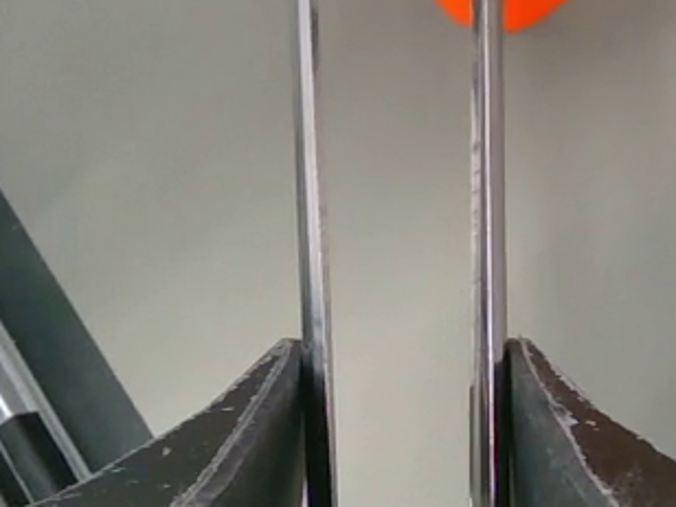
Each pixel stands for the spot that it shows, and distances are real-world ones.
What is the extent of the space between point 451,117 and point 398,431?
0.093m

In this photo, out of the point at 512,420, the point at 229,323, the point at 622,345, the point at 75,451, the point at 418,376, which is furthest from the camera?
the point at 75,451

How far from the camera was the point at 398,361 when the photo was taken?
251mm

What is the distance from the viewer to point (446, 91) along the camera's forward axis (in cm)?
25.1

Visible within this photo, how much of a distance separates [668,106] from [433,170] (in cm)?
6.8

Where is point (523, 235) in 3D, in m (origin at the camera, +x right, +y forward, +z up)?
(0.053, 0.240, 0.005)

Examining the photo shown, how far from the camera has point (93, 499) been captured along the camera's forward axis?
84mm

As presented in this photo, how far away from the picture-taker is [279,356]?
13.2 cm

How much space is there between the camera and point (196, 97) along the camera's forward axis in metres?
0.282

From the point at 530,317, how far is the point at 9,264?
0.182 meters

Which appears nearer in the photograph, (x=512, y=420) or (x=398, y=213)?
(x=512, y=420)

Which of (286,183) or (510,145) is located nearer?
(510,145)

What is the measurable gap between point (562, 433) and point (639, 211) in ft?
0.474

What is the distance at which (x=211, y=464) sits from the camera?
9.3 centimetres

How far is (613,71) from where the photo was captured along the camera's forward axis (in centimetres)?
23.3

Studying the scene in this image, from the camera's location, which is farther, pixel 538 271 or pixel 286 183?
pixel 286 183

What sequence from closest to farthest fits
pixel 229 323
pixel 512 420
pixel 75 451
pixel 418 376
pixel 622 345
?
pixel 512 420
pixel 622 345
pixel 418 376
pixel 229 323
pixel 75 451

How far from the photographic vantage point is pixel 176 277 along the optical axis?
280 millimetres

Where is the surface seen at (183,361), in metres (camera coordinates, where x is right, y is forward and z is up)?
(-0.048, 0.278, -0.034)

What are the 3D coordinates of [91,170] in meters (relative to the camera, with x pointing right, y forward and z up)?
(-0.081, 0.295, 0.028)

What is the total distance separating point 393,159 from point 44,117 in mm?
127

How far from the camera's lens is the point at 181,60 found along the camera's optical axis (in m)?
0.285
